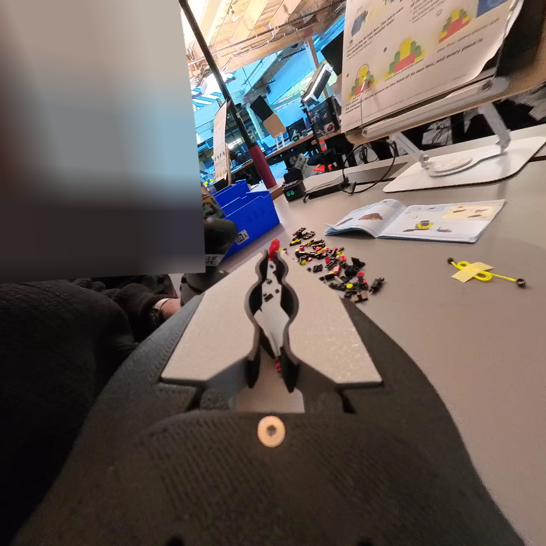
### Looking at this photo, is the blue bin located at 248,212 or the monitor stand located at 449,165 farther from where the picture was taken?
the blue bin

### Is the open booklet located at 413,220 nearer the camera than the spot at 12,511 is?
no

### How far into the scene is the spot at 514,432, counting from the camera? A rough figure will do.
142 millimeters

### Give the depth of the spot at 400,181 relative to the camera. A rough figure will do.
529 millimeters

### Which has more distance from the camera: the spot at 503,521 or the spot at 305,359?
the spot at 305,359

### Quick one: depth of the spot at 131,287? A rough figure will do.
383 millimeters

